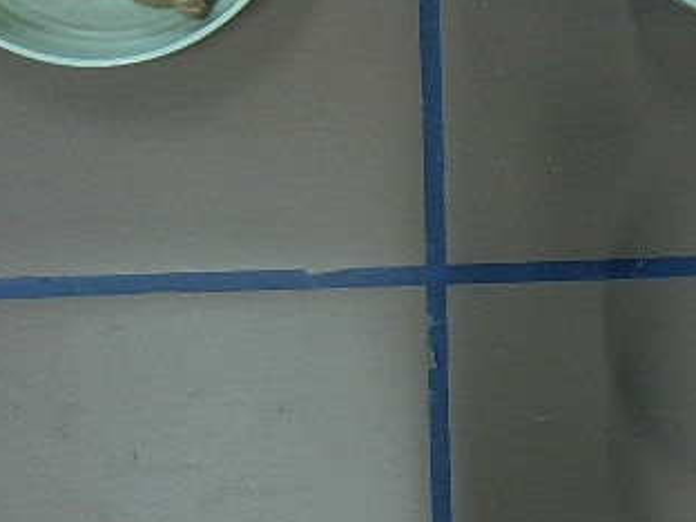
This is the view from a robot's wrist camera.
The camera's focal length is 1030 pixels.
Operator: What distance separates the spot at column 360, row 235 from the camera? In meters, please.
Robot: around 0.510 m
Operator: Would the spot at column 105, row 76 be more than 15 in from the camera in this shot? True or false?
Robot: true
